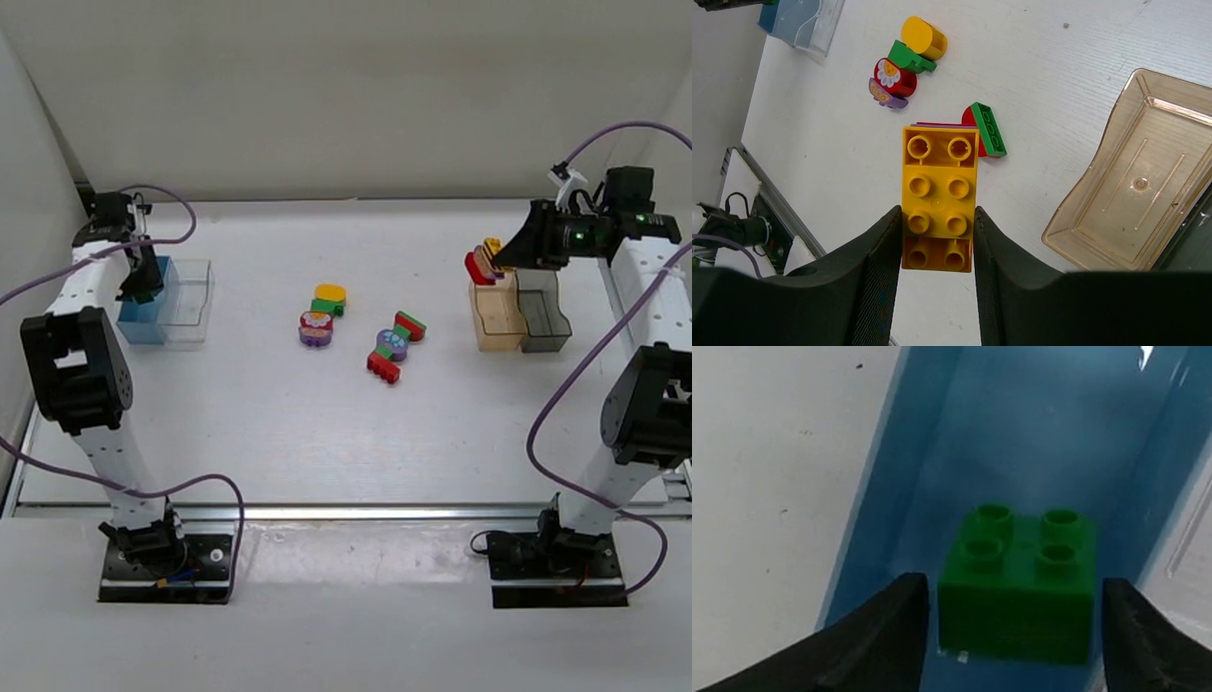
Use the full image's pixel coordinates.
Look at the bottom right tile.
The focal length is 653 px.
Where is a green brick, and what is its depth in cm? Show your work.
Location: (1019, 587)
Edge pixels: (941, 576), (1093, 589)
Apparent span = sqrt((1093 - 941)^2 + (589 - 576)^2) = 153 px
Actual span ≈ 3.0 cm
Distance = focal length * actual span / apparent span = 653 * 3.0 / 153 = 12.8 cm
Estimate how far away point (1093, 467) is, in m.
0.22
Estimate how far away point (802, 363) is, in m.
0.22
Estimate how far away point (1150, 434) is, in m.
0.22
